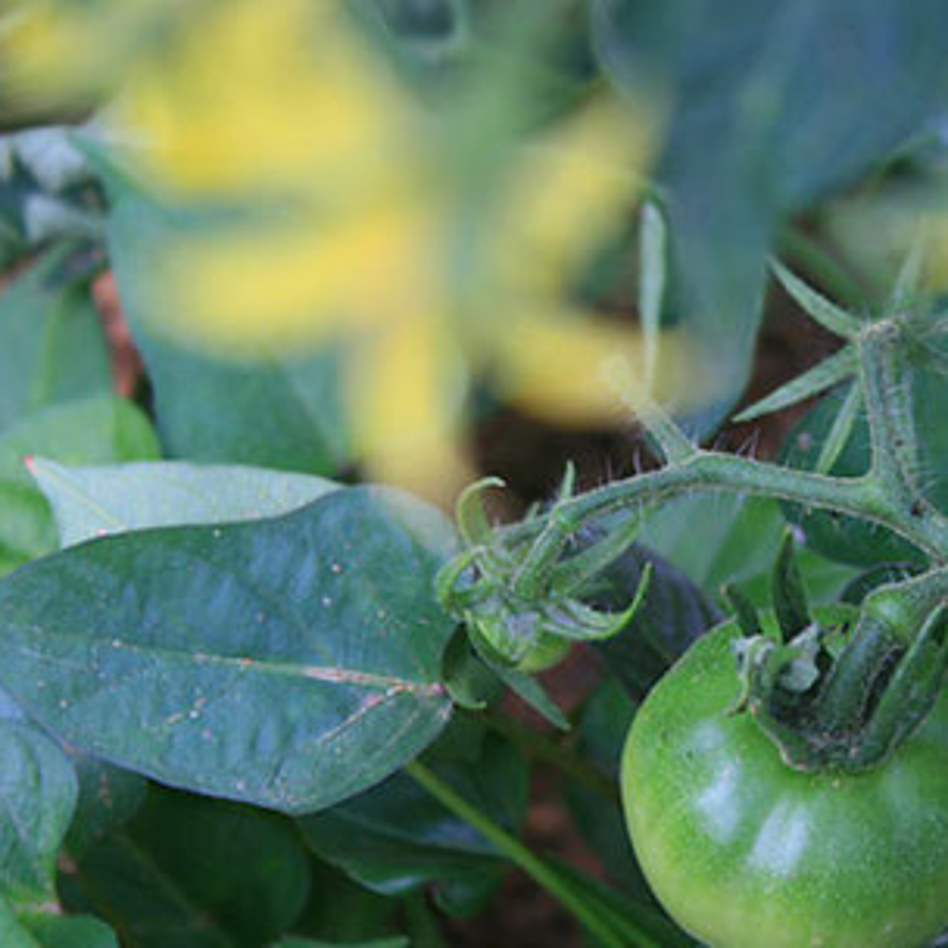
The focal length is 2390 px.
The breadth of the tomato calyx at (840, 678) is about 2.5 centimetres.
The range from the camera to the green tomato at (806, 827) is 25.6 centimetres.
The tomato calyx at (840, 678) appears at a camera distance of 25.4 centimetres.
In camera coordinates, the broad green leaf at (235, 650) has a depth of 29.2 centimetres.
